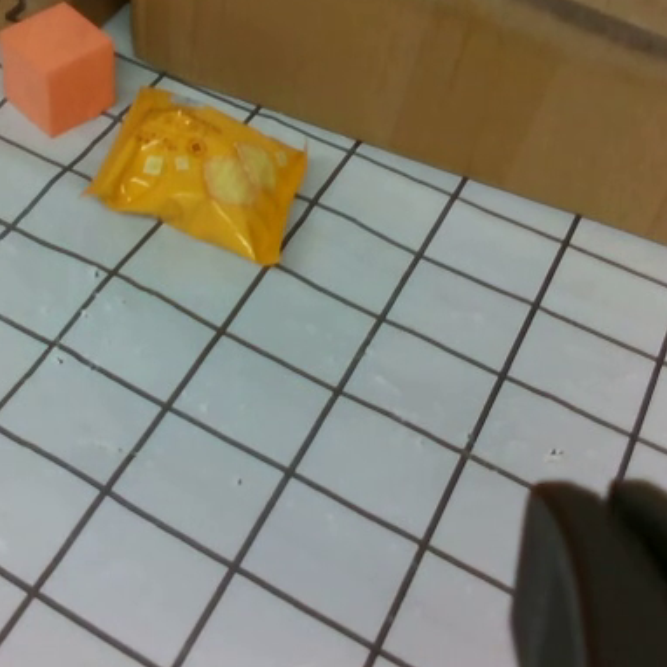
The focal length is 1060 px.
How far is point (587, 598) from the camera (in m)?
0.091
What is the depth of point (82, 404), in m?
0.361
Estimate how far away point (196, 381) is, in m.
0.370
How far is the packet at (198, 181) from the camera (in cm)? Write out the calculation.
Real span ≈ 4.8 cm
Endpoints: (181, 228), (224, 114)
Span in the image = √((224 − 181)² + (228 − 114)²) = 122 px
Depth = focal length × real span / span in the image = 1060 × 4.8 / 122 = 41.7 cm
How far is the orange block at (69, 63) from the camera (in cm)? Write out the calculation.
Real span ≈ 5.1 cm
Endpoints: (7, 93), (113, 43)
Span in the image = √((113 − 7)² + (93 − 43)²) = 117 px
Depth = focal length × real span / span in the image = 1060 × 5.1 / 117 = 46.2 cm
